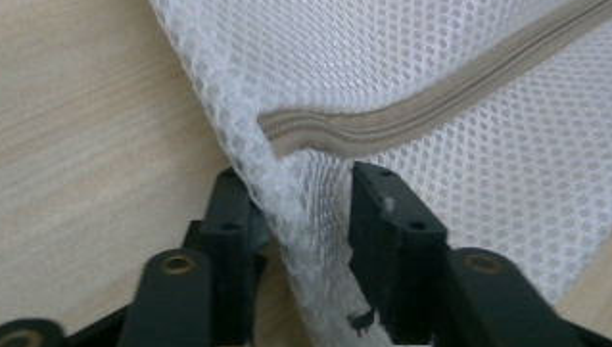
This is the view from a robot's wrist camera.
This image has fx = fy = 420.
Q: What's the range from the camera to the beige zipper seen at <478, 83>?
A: 13.9 cm
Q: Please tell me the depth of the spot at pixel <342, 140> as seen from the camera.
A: 10.3 cm
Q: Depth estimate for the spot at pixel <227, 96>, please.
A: 8.9 cm
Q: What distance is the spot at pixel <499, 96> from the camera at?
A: 14.7 cm
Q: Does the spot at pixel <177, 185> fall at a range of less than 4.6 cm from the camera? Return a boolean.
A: false
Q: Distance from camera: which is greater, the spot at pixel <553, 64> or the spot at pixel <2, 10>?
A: the spot at pixel <553, 64>
